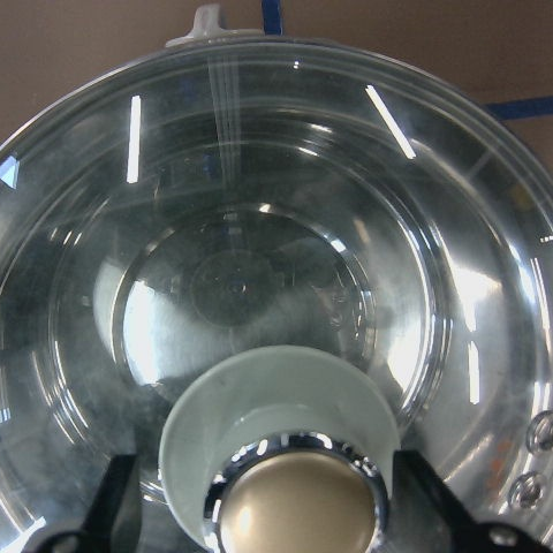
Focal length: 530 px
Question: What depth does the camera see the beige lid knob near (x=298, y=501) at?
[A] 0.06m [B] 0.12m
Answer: [B] 0.12m

